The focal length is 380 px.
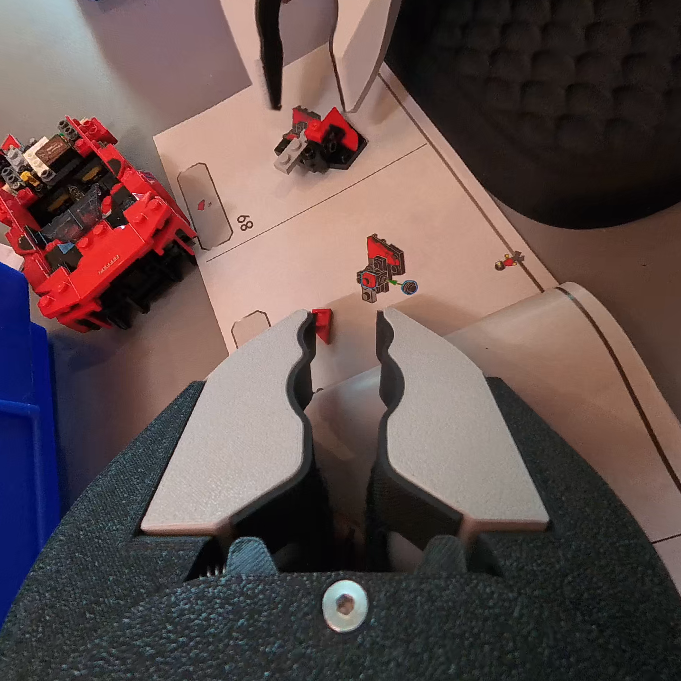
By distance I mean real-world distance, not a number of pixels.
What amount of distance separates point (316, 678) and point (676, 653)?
0.149 ft

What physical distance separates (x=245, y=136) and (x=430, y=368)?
0.557 ft

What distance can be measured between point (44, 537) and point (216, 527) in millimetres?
104

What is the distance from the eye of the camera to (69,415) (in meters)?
0.173

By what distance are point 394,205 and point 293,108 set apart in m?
0.084

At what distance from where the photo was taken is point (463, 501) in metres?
0.066

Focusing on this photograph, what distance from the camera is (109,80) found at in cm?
24.4

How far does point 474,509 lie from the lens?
64mm

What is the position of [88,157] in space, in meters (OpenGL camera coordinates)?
(-0.139, 0.101, -0.214)

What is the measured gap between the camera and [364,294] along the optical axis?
0.156 m

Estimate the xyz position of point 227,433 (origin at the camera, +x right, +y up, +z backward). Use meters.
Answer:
(-0.024, -0.020, -0.081)

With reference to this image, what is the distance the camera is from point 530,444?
0.076 m

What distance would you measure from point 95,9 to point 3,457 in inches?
12.48

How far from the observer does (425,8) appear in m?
0.174

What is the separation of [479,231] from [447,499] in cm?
11.9

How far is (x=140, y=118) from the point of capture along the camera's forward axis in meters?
0.225

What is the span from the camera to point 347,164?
0.177m

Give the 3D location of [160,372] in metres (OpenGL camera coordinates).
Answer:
(-0.078, -0.014, -0.169)
